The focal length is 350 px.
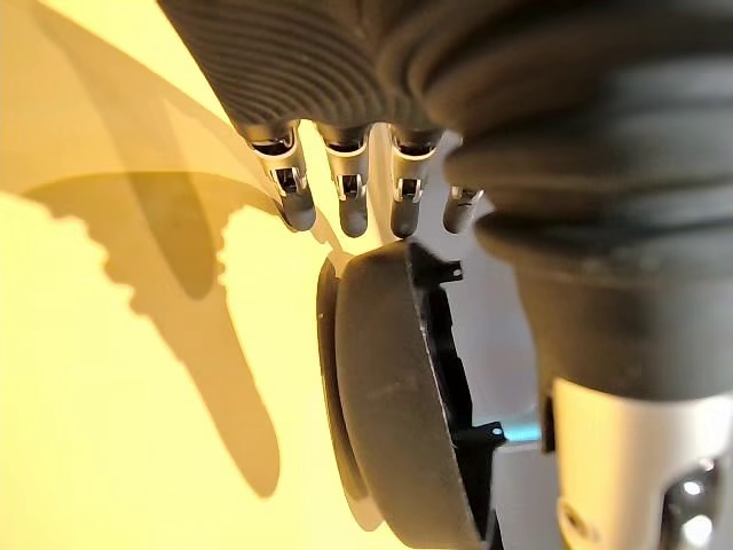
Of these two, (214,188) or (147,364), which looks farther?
(214,188)

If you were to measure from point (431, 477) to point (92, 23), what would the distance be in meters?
0.164

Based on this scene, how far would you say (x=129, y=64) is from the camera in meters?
0.090

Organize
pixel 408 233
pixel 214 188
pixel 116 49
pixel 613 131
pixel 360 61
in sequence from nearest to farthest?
1. pixel 613 131
2. pixel 360 61
3. pixel 116 49
4. pixel 214 188
5. pixel 408 233

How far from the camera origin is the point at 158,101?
0.096 metres

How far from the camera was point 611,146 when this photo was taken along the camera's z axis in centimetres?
4.3

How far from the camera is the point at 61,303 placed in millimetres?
66

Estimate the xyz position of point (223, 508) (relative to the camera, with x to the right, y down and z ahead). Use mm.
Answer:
(-39, 58, 89)

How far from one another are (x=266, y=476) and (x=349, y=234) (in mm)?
102

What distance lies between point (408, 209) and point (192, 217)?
9.1cm

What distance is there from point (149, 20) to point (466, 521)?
18.7 centimetres

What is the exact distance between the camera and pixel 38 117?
69 millimetres

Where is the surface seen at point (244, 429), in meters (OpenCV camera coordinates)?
(-0.038, 0.042, 0.101)

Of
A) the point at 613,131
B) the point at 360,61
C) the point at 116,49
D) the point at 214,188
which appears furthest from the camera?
the point at 214,188

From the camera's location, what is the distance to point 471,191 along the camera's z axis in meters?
0.126

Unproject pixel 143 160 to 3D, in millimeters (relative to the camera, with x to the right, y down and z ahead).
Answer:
(-60, -31, 89)

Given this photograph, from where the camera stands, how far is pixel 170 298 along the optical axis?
0.288 ft

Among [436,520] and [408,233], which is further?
[408,233]

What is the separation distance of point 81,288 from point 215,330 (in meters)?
0.034

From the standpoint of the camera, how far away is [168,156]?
96mm

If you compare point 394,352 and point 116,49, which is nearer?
point 116,49

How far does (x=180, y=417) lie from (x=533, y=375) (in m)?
0.743

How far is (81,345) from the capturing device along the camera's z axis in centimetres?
6.8
